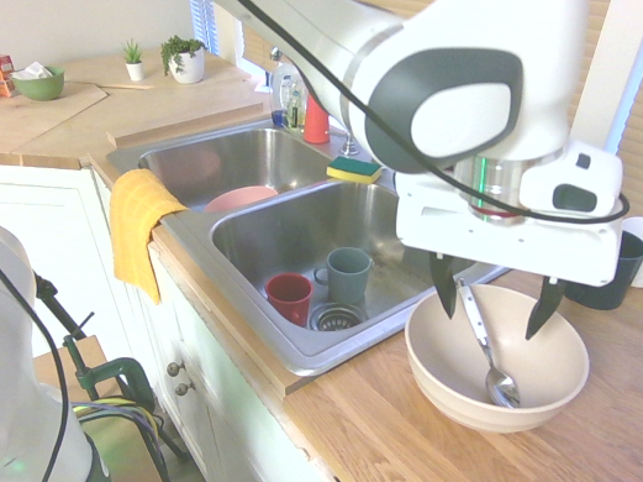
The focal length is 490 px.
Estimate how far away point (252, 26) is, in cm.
36.7
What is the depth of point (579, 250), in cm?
40.4
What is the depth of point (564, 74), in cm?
33.0
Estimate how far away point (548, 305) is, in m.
0.46
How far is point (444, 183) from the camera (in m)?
0.44
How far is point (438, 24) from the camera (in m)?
0.30
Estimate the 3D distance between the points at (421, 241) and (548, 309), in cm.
13.5
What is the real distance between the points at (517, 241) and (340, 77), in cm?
21.3
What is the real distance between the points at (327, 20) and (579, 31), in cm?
17.8
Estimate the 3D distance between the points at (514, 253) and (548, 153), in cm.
10.5
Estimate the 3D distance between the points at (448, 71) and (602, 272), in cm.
22.8
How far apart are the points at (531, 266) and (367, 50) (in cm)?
24.3
